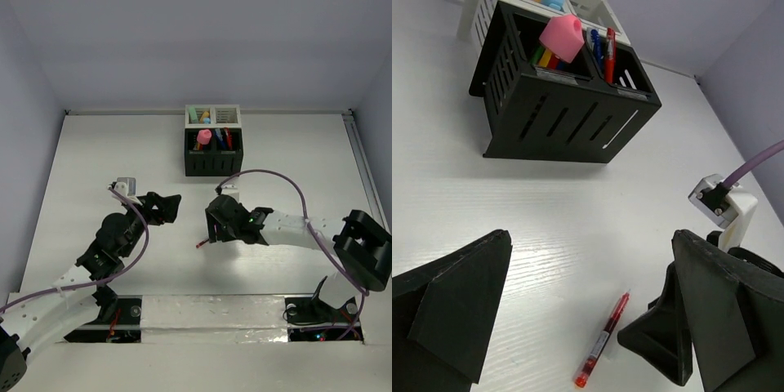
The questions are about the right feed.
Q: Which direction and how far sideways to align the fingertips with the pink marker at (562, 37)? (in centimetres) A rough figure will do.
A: Around 4 centimetres to the left.
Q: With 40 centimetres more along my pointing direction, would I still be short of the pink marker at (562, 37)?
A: No
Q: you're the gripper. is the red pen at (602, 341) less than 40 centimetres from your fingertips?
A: Yes
